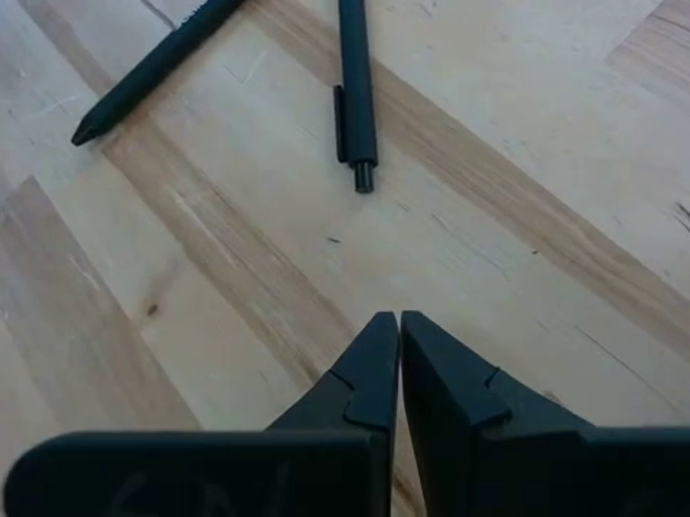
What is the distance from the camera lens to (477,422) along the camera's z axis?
61mm

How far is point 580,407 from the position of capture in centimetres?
12.5

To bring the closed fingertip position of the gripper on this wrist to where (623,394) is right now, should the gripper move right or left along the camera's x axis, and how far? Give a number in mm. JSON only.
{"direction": "right", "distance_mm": 60}

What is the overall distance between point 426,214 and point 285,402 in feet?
0.248

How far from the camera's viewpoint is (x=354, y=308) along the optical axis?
0.151 metres

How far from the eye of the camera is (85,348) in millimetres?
178

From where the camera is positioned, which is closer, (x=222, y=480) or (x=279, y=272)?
(x=222, y=480)

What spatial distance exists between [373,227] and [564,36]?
90 mm

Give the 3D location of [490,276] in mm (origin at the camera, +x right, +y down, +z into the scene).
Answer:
(44, 5, 140)

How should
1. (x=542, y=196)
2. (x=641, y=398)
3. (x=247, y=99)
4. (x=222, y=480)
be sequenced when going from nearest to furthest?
(x=222, y=480), (x=641, y=398), (x=542, y=196), (x=247, y=99)

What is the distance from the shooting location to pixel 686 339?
0.121 metres

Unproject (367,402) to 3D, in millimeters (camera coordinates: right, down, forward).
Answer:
(3, 20, 65)

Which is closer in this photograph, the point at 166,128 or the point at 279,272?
the point at 279,272

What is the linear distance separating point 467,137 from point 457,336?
6.6 cm

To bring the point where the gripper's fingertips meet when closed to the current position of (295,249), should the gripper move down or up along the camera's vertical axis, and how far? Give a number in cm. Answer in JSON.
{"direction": "up", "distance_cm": 2.1}

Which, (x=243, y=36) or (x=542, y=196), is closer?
(x=542, y=196)

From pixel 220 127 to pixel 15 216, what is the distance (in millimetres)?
102

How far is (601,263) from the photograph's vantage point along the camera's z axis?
0.132 m

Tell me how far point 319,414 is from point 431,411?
2.6 centimetres

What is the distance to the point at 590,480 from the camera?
1.45 inches

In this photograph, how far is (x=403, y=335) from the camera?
0.309ft

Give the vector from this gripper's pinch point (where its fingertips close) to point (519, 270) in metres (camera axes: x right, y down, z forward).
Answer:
(0.038, -0.015, 0.030)

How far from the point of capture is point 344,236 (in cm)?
15.8

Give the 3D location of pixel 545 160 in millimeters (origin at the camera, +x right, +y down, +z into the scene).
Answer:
(63, -31, 144)

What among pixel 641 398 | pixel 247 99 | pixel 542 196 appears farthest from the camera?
pixel 247 99

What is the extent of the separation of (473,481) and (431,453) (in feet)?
0.062

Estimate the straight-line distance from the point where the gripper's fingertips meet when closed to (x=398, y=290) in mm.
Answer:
40
